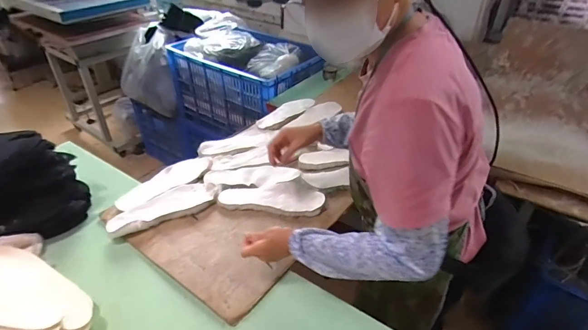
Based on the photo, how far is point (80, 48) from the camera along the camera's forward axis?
1.883m

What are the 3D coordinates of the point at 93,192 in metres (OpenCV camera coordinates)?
(-0.533, 0.073, 0.943)

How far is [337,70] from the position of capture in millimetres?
1521

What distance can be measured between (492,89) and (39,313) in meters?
1.404

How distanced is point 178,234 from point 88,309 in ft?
0.775

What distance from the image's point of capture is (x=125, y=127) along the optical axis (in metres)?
2.240

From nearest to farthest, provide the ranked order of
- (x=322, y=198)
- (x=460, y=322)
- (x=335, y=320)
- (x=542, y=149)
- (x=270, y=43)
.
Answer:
(x=335, y=320) < (x=322, y=198) < (x=542, y=149) < (x=460, y=322) < (x=270, y=43)

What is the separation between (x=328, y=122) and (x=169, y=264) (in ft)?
1.548

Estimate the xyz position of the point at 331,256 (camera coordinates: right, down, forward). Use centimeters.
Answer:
(6.5, 15.8, 61.4)

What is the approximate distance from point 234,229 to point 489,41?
1235 millimetres

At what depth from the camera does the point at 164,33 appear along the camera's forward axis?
5.723ft

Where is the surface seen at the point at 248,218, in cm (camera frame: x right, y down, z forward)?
(-11.3, 13.3, 87.8)

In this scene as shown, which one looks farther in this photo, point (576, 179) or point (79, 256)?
point (576, 179)

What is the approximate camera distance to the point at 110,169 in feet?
3.361

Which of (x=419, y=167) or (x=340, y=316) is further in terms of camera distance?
(x=340, y=316)

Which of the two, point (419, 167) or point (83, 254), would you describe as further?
point (83, 254)

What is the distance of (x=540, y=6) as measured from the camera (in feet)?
4.108

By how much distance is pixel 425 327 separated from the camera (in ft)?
2.405

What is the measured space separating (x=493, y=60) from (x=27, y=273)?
1582mm

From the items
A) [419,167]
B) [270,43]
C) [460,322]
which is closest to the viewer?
[419,167]

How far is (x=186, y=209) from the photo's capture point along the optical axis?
880 millimetres

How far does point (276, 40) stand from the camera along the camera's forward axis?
1.685 m

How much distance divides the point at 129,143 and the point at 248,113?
1094 millimetres
